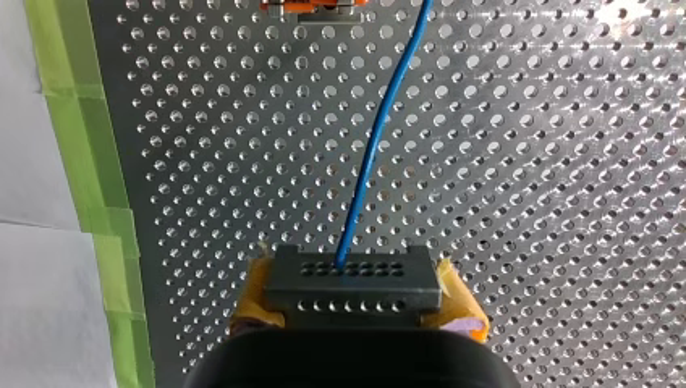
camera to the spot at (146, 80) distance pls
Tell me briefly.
36.6 cm, roughly.
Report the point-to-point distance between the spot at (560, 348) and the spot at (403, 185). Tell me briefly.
My estimate is 20.0 cm.
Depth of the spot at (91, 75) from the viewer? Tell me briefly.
I'd say 37.0 cm.
